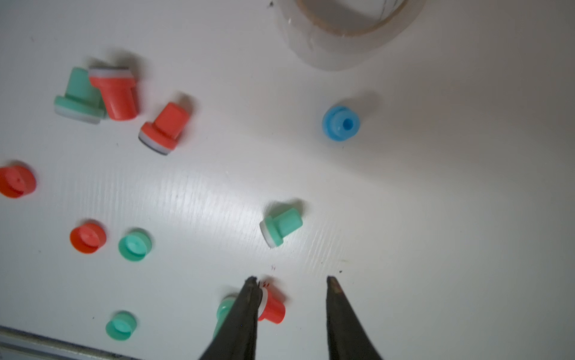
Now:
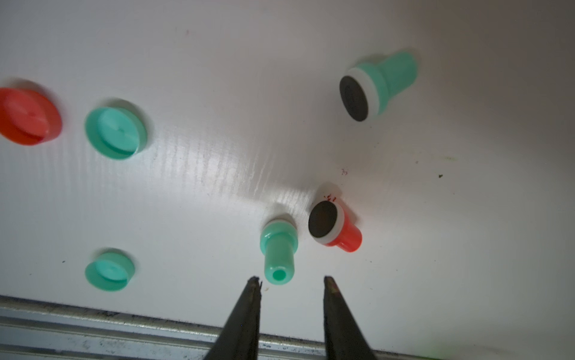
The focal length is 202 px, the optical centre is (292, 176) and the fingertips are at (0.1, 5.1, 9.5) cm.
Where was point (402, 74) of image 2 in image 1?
[290, 224]
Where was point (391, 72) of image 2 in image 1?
[282, 224]
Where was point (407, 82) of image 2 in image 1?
[296, 227]
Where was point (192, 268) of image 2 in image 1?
[174, 325]
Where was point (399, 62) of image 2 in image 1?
[288, 216]
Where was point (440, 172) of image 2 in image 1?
[340, 269]
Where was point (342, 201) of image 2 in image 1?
[273, 286]
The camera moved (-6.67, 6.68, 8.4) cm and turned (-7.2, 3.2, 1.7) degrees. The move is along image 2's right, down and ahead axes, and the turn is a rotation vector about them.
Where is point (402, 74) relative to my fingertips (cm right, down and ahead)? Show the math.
Match in image 1: (290, 224)
Lens distortion: small, but non-square pixels can throw off triangulation
Depth by eye ~ 11.0 cm
Right of the camera ~ 6.0 cm
Down from the camera ~ -5.2 cm
From the fingertips = (right, down, depth) - fingertips = (6.0, -5.2, 11.0) - (0.1, 5.1, 9.5) = (5.9, -10.3, 1.5) cm
Between the fingers? no
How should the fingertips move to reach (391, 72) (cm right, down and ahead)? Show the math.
Match in image 1: (282, 224)
Lens distortion: small, but non-square pixels can throw off triangulation
Depth by eye ~ 10.8 cm
Right of the camera ~ 5.3 cm
Down from the camera ~ -5.2 cm
From the fingertips = (right, down, depth) - fingertips = (5.3, -5.2, 10.8) - (0.1, 5.1, 9.5) = (5.2, -10.3, 1.3) cm
Between the fingers? no
